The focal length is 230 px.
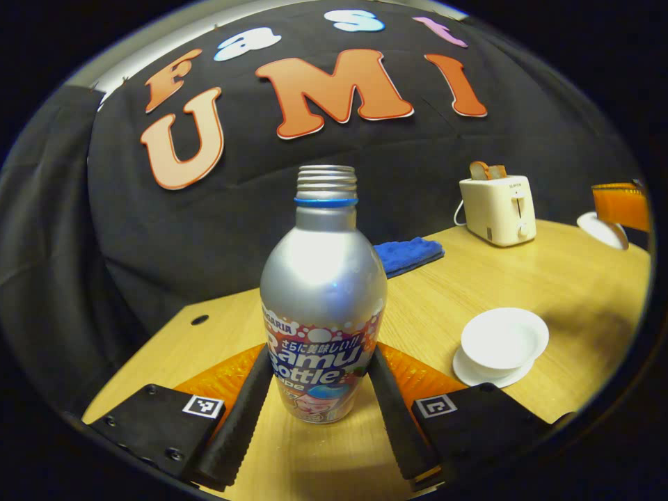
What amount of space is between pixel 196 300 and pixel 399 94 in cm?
92.9

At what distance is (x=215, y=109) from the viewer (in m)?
0.400

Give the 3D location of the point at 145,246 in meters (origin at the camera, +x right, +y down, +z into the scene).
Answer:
(-0.588, -0.018, 0.513)

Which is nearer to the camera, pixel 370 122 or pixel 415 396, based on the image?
pixel 415 396

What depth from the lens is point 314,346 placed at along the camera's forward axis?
0.091 metres

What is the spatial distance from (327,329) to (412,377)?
59 millimetres

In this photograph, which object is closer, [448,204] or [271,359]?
[271,359]

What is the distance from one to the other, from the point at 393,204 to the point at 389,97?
333 millimetres

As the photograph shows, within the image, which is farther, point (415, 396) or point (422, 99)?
point (422, 99)

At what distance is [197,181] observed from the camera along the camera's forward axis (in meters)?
0.473

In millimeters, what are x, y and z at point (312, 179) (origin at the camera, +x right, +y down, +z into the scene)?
(-9, -34, 90)

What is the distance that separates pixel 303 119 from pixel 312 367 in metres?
0.539

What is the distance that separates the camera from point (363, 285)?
0.091 metres

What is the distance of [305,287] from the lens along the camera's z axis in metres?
0.086

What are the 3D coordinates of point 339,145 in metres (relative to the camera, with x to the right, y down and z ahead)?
(0.019, -0.284, 0.475)

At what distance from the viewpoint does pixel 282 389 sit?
118mm

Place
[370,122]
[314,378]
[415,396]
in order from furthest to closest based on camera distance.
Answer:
[370,122] > [314,378] > [415,396]

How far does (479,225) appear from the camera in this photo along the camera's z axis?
1.606 feet

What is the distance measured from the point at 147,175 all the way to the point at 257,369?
681 mm

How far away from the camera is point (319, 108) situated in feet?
1.401

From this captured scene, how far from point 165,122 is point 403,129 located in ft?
2.153

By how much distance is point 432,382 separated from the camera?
0.087 meters

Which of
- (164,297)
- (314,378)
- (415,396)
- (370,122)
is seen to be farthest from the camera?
(164,297)
